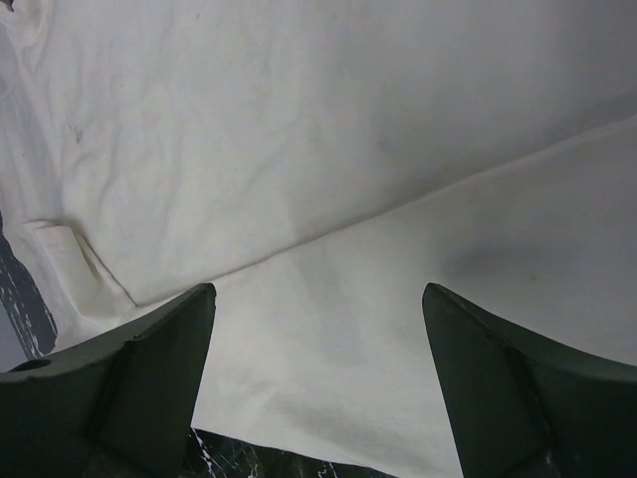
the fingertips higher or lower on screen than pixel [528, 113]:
lower
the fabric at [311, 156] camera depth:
181 mm
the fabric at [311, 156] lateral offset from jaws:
left: 3 mm
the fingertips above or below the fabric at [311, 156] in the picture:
below
